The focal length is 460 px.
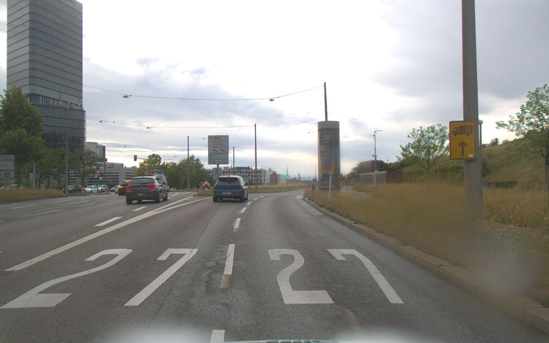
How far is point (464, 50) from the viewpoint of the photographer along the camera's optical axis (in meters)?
11.3

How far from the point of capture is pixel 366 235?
1168cm

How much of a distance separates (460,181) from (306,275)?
51589mm

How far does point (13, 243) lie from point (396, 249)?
8.60m

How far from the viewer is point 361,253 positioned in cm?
917

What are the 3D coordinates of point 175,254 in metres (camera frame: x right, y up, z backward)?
(-1.96, -1.55, -8.75)

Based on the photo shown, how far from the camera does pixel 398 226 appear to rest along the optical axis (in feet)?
34.1

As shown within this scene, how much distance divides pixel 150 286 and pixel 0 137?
150 ft

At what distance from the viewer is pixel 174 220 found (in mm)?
15698

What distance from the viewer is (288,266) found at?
7756 mm

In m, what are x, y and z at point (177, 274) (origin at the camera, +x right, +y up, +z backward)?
(-1.56, -1.55, -7.10)

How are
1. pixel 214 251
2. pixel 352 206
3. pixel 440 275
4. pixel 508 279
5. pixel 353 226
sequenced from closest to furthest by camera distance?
1. pixel 508 279
2. pixel 440 275
3. pixel 214 251
4. pixel 353 226
5. pixel 352 206

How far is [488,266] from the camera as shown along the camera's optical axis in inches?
266

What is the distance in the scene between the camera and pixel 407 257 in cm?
867

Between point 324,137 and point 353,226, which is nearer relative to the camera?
point 353,226

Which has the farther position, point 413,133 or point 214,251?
point 413,133

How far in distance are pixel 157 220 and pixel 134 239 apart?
4.69 meters

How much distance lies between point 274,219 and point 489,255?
9492mm

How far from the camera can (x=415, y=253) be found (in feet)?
27.6

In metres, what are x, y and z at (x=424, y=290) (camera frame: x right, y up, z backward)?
(2.04, -1.62, -6.46)

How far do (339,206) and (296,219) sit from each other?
1811 millimetres

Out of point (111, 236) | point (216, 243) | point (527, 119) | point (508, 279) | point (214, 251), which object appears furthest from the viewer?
point (527, 119)

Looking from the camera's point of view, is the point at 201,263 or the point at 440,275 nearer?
the point at 440,275
